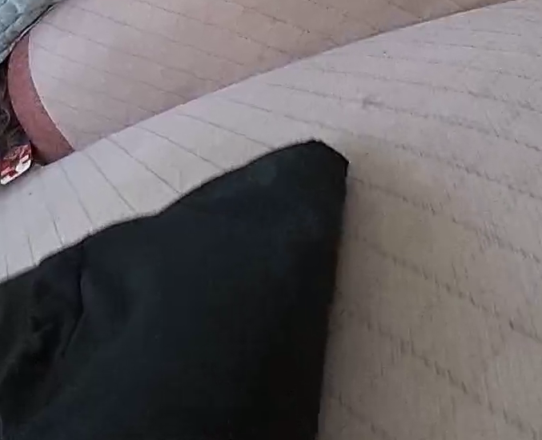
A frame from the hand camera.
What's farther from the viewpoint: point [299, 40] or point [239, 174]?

point [299, 40]

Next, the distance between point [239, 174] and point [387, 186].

8.3 cm

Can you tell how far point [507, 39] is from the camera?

35.2 cm

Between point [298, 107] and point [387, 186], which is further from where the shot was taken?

point [298, 107]

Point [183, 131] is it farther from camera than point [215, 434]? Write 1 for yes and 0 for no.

1

